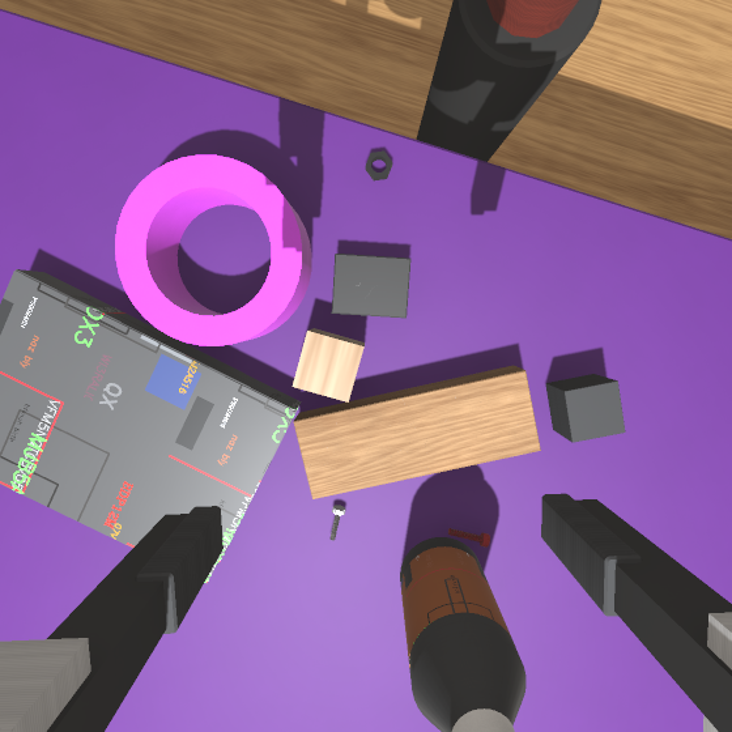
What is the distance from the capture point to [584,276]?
13.29 inches

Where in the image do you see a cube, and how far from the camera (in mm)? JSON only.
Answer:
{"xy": [328, 365], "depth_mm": 309}

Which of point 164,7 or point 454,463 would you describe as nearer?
point 454,463

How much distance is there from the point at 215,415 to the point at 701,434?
0.344 meters

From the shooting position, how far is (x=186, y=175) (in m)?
0.286

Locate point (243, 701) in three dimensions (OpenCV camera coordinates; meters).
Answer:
(-0.096, 0.262, 0.378)

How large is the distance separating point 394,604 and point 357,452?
5.25 inches

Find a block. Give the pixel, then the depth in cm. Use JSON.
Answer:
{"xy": [417, 432], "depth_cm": 32.2}

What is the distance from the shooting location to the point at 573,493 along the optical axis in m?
0.356

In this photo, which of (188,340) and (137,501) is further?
(137,501)

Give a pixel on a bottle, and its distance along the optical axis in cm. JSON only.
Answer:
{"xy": [458, 641], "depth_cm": 25.3}

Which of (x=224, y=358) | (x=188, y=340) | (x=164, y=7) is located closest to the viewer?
(x=188, y=340)

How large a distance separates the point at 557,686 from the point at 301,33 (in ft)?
3.783

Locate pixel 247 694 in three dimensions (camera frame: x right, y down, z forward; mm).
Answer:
(-92, 256, 378)

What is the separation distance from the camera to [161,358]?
31.8 cm

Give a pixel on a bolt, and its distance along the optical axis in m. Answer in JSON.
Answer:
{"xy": [336, 520], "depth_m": 0.354}

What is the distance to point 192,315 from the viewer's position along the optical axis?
0.970 ft

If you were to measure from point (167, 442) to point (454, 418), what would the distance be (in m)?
0.192

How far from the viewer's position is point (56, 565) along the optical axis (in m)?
0.367

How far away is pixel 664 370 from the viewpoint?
0.345 metres

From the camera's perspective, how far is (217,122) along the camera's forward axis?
1.077ft
